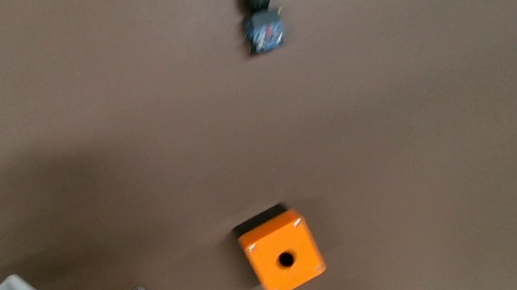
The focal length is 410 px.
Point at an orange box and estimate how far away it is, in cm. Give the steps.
Location: (278, 243)
Opposite edges: (262, 213), (300, 285)
Size in pixels = √((300 - 262)² + (285 - 213)²) = 81 px
Actual size ≈ 9.8 cm
Distance = focal length × actual size / size in pixels = 410 × 9.8 / 81 = 49.6 cm
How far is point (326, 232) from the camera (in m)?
0.541
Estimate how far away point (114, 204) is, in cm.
48.8
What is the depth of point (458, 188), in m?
0.558
